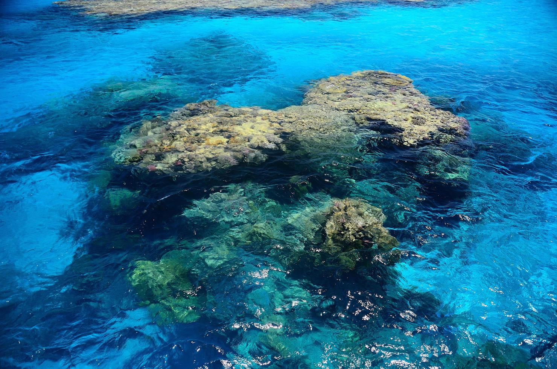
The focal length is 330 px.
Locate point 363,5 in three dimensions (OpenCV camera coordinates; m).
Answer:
(4.12, -8.63, 15.95)

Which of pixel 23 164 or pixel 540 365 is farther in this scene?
pixel 23 164

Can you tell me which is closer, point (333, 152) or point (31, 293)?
point (31, 293)

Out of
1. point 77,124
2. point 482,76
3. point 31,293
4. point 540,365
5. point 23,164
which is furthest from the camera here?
point 482,76

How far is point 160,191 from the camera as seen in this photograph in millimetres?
5191

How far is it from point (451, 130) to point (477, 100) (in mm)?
2410

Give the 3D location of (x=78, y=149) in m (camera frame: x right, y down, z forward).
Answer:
(-3.79, -0.66, 6.25)

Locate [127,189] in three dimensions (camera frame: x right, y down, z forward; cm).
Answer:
(-240, 8, 525)

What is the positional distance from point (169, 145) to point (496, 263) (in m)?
5.38

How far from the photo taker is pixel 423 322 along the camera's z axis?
141 inches

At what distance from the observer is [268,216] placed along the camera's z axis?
4762 millimetres

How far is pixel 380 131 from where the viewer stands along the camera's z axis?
6.52 m

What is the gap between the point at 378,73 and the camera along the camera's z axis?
9094mm

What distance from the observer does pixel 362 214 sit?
463cm

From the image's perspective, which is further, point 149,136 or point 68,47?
point 68,47

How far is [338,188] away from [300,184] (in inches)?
24.1

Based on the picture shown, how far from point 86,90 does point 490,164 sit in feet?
30.5

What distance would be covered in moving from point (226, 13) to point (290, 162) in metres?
11.6

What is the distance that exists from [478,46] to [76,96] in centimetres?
1289

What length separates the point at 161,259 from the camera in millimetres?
4203

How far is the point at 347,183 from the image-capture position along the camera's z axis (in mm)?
5391

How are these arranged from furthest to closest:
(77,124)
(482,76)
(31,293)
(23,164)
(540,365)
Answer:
(482,76), (77,124), (23,164), (31,293), (540,365)

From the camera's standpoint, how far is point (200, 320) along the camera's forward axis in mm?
3586
